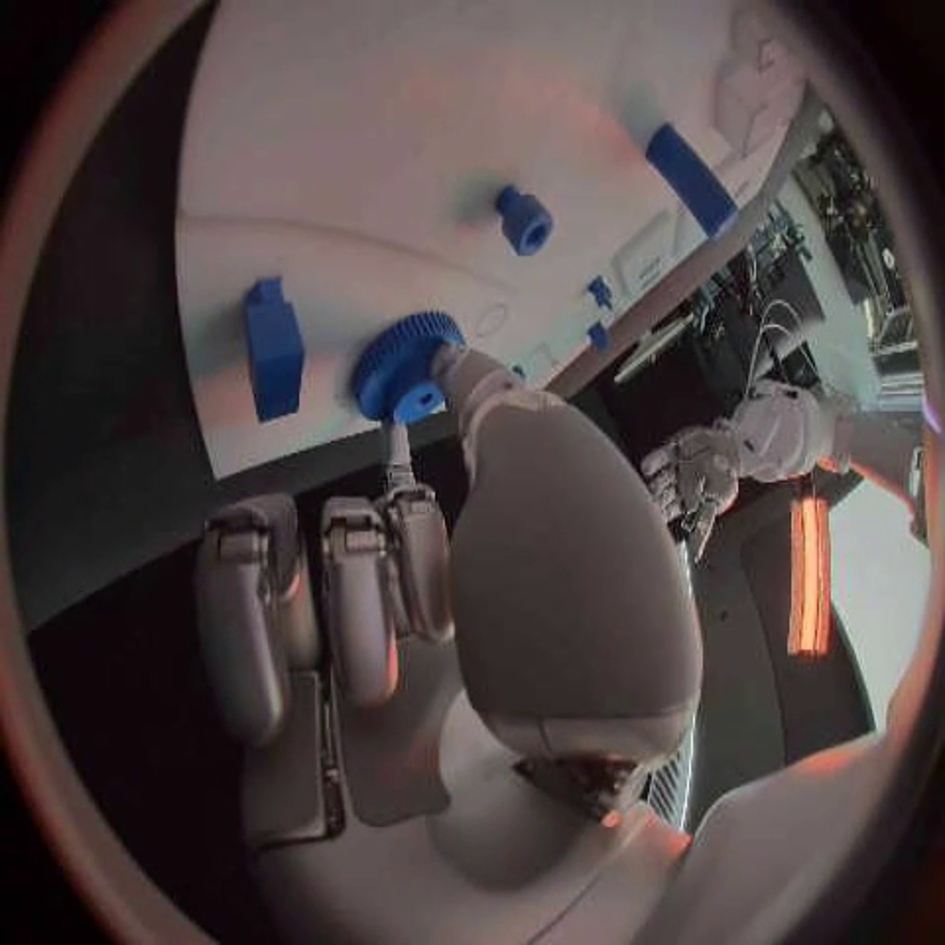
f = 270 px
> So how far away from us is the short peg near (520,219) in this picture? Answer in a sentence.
In camera coordinates, the short peg near (520,219) has a depth of 5.9 cm.
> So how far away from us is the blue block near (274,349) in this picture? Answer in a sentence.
In camera coordinates, the blue block near (274,349) has a depth of 5.0 cm.
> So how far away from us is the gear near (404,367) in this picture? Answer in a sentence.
In camera coordinates, the gear near (404,367) has a depth of 12.0 cm.
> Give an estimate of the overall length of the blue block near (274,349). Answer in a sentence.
End to end, the blue block near (274,349) spans about 3.1 cm.
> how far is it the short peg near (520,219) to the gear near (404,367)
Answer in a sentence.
Taking depth into account, the short peg near (520,219) and the gear near (404,367) are 7.6 cm apart.
